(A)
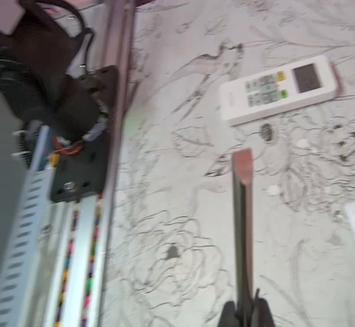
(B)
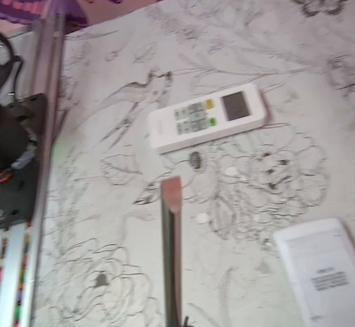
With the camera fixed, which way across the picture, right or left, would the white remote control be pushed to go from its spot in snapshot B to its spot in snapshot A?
Right

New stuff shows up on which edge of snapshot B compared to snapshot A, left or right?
Right

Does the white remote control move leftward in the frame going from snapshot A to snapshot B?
Yes

